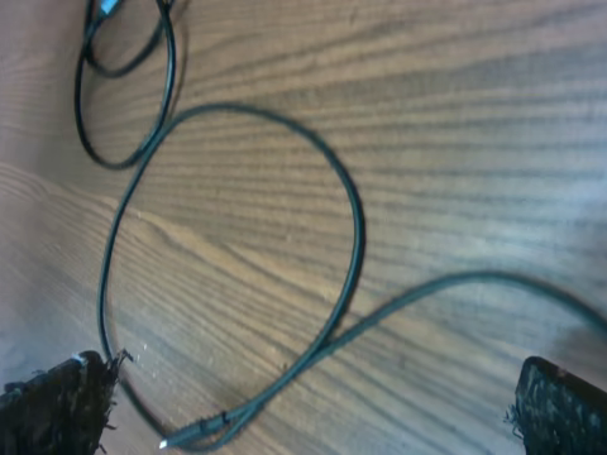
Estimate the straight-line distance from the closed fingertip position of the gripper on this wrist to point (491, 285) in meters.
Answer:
0.083

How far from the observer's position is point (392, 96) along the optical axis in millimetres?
176

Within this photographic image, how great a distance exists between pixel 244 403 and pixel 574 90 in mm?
200

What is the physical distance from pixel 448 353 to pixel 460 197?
0.195ft

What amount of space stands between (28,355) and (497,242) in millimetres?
416

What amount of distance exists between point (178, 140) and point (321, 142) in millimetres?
115

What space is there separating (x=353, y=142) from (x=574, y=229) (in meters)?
0.095

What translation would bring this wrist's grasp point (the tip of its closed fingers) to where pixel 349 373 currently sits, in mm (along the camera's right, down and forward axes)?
(17, 29, 83)

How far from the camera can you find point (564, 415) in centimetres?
7.5

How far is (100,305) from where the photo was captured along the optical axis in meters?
0.310

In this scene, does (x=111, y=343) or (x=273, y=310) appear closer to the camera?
(x=273, y=310)

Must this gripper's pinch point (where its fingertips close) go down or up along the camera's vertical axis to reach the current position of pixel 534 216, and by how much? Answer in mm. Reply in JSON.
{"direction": "up", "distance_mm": 38}

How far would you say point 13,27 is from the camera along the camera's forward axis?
48.1 centimetres

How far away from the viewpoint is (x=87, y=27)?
0.360 meters

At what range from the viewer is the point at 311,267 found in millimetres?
195

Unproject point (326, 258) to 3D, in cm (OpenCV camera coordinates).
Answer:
(1.1, 1.4, 19.0)

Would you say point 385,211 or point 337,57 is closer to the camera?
point 385,211

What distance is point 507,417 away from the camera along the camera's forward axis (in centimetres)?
13.9

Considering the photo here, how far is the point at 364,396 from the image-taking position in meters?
0.173

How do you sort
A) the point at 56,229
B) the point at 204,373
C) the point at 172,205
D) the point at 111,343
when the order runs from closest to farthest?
the point at 204,373
the point at 172,205
the point at 111,343
the point at 56,229

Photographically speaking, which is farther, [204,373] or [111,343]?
[111,343]

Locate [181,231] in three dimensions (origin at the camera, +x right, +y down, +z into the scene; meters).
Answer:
(-0.076, 0.003, 0.258)

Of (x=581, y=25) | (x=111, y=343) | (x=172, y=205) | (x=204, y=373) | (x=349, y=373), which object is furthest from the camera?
(x=111, y=343)

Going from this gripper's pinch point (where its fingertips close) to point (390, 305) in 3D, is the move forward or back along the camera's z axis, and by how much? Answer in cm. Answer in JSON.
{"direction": "forward", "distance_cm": 7.4}

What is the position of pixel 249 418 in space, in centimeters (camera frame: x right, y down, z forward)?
(-2.7, 9.8, 21.2)

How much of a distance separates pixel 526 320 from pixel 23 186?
46.3 cm

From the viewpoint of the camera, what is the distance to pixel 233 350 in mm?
223
